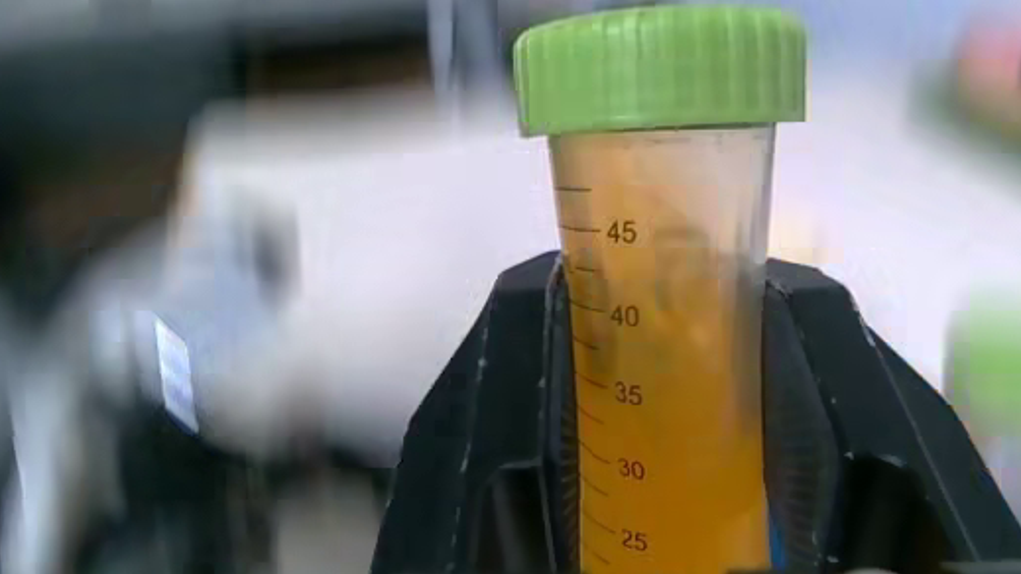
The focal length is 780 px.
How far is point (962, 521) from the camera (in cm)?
6.4
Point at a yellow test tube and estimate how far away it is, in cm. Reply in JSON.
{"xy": [660, 103], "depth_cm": 7.7}
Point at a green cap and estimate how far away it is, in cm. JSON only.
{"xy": [642, 67], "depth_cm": 7.5}
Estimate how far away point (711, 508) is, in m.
0.10
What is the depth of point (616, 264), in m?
0.09
